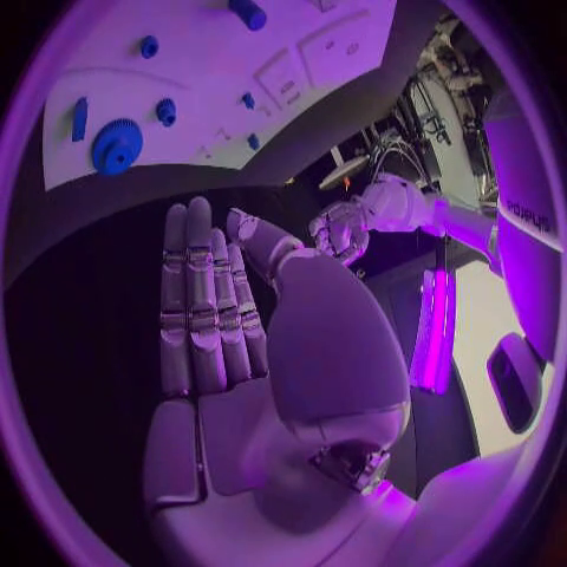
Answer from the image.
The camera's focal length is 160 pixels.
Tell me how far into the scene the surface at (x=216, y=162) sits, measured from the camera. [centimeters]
Roughly 26.9 centimeters from the viewpoint.
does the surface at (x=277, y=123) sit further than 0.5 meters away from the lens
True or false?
False.
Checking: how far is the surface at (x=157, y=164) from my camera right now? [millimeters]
About 169 millimeters.
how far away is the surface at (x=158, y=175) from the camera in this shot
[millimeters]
Roughly 189 millimeters from the viewpoint.
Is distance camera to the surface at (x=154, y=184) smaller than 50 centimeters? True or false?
True.
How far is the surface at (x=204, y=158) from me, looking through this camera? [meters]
About 0.236 meters.
